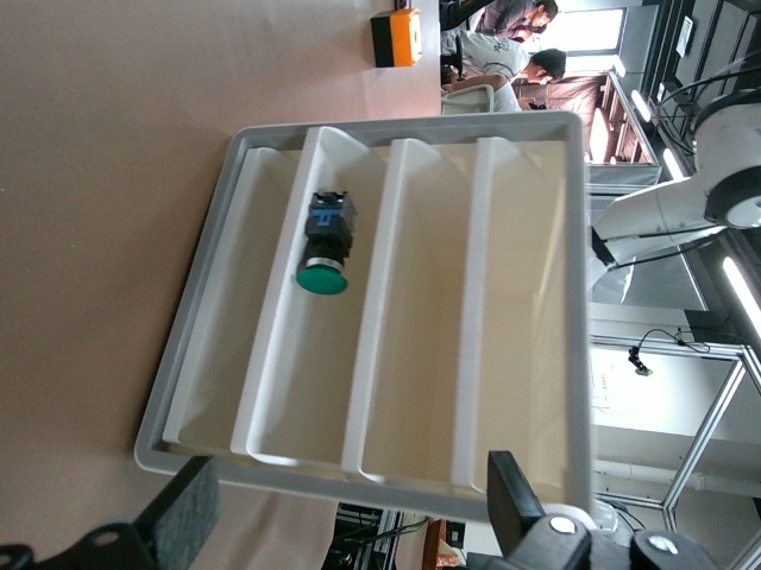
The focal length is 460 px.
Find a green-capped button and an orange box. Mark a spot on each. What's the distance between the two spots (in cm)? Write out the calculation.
Green-capped button: at (324, 242), depth: about 35.4 cm
Orange box: at (396, 37), depth: about 72.6 cm
Difference in the image plane: about 37.1 cm
Depth difference = 72.6 - 35.4 = 37.2 cm
Total distance = sqrt(difference in the image plane^2 + depth difference^2) = sqrt(37.1^2 + 37.2^2) = 52.5 cm
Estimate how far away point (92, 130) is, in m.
0.267
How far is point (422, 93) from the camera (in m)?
1.139
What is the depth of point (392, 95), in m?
0.893
